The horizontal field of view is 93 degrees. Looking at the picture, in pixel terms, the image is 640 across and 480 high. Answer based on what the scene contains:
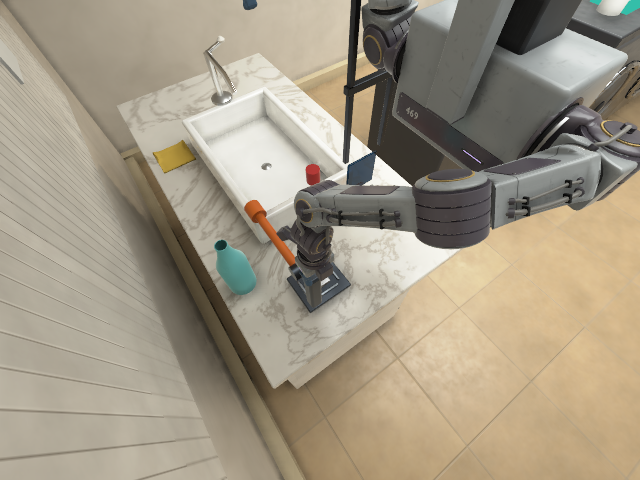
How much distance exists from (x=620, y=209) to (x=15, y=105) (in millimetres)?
3300

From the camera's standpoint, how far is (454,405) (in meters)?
1.57

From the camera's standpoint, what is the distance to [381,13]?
0.57 meters

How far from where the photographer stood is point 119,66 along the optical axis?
6.852 feet

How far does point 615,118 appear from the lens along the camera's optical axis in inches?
106.23

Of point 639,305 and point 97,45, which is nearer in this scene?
point 639,305

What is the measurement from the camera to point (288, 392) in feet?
5.32

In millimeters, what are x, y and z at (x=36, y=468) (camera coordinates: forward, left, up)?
(309, 289, -233)

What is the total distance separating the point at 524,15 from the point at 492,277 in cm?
181.5

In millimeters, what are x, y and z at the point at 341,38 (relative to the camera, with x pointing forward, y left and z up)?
(2955, -210, 1967)

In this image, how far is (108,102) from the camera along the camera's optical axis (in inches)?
86.61

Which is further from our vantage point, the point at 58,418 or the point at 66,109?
the point at 66,109

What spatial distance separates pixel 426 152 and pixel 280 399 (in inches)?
65.79

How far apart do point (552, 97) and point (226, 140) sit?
1.21 m

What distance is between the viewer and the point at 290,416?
5.124 ft

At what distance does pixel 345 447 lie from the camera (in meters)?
1.49

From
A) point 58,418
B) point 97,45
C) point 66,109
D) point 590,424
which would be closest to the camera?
point 58,418

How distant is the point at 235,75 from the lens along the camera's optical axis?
162.9cm

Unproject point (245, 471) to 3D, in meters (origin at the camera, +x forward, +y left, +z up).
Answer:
(0.981, 0.241, -0.750)

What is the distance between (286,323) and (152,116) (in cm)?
123.2

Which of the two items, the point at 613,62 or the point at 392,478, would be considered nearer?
the point at 613,62

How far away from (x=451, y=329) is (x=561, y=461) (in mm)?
730

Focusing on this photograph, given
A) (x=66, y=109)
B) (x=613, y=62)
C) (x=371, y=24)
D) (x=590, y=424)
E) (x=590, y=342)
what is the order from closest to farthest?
(x=613, y=62) < (x=371, y=24) < (x=66, y=109) < (x=590, y=424) < (x=590, y=342)
